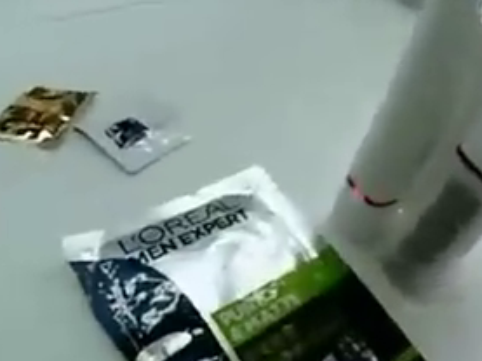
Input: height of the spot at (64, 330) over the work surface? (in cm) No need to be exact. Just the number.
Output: 0
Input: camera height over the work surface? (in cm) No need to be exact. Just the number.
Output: 15
